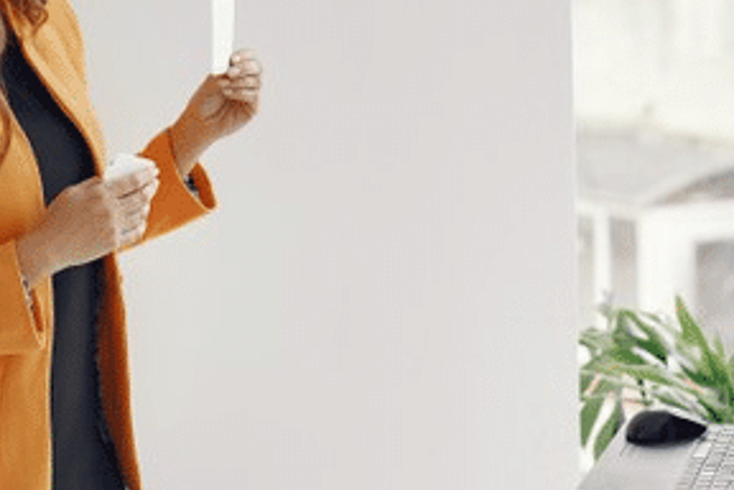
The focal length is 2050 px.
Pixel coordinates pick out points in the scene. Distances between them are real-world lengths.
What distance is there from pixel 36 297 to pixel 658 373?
56.0 inches

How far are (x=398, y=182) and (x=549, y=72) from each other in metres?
0.28

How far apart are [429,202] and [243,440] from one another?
44cm

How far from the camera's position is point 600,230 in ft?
14.7

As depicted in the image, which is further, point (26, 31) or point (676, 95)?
point (676, 95)

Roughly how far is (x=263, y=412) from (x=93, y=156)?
654mm

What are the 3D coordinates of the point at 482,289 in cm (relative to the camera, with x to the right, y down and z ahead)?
(17, 7, 304)

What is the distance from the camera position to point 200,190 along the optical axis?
8.47ft

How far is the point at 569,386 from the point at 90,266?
0.96 meters

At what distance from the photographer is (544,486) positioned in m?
3.11

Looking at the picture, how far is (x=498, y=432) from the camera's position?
3.07 m

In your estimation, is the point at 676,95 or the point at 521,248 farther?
the point at 676,95

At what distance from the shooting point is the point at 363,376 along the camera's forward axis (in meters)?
2.99

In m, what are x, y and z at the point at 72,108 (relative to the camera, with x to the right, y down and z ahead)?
(-0.34, -0.16, 2.38)

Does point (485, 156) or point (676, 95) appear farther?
point (676, 95)

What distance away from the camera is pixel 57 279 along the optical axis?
235 cm

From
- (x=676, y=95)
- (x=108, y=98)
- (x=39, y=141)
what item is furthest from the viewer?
(x=676, y=95)

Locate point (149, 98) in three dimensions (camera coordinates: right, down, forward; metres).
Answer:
(-0.30, -0.20, 2.80)

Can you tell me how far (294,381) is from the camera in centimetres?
295

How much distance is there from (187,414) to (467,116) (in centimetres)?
60

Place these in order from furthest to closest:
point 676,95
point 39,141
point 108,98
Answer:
1. point 676,95
2. point 108,98
3. point 39,141

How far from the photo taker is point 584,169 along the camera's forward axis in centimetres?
447

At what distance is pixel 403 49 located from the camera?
2956 mm
